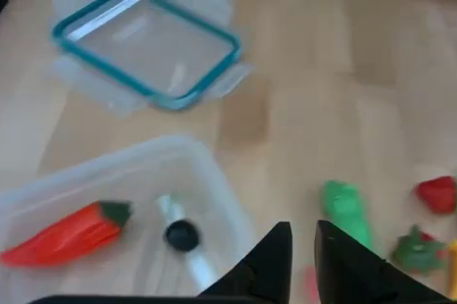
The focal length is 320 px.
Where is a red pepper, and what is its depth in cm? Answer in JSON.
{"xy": [61, 233], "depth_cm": 20.9}
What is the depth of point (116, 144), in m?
0.28
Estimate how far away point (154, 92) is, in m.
0.30
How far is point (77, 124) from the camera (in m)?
0.28
